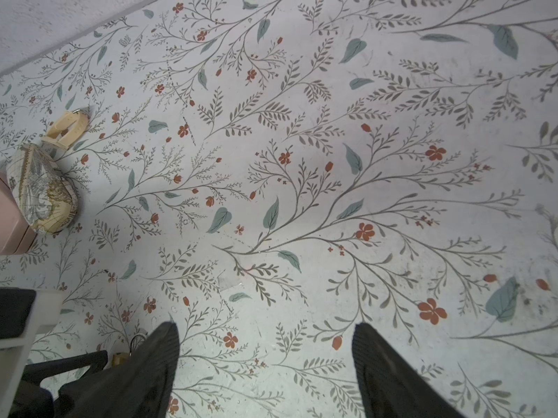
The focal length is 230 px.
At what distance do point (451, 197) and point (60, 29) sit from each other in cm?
67.7

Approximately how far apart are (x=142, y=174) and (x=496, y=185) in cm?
37.2

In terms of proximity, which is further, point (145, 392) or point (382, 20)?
point (382, 20)

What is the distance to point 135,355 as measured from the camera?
73 millimetres

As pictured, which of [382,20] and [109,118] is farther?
[109,118]

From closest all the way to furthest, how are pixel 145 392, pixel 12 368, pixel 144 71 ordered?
1. pixel 145 392
2. pixel 12 368
3. pixel 144 71

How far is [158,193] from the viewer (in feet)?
0.939

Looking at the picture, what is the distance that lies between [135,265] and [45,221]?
0.440 feet

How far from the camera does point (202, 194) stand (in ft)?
0.887

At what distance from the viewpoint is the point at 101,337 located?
270mm

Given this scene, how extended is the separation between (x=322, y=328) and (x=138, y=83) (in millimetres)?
388

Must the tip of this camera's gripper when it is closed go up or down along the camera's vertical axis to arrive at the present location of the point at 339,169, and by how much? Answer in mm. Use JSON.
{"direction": "up", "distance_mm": 86}

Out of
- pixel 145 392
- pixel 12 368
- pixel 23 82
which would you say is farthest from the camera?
pixel 23 82

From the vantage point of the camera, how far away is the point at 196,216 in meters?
0.267

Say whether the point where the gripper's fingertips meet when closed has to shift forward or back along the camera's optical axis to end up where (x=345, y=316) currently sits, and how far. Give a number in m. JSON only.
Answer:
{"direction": "forward", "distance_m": 0.117}

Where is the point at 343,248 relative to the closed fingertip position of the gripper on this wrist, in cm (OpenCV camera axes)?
(6.6, -1.4, 12.7)

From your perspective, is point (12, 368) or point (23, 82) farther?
point (23, 82)

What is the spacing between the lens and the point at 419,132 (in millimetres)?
224

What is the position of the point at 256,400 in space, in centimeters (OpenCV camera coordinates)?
(-2.2, 16.5, 21.8)

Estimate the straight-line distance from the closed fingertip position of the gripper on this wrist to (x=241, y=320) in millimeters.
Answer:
153

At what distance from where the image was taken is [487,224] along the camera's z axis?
199 millimetres

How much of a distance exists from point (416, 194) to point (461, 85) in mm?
104

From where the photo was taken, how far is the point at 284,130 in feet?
0.848

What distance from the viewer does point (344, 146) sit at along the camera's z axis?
0.239 meters

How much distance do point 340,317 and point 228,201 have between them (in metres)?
0.156

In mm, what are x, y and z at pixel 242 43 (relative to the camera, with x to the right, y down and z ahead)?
(-48, -201, 295)

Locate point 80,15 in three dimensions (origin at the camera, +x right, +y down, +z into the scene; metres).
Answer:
(-0.366, -0.333, 0.400)
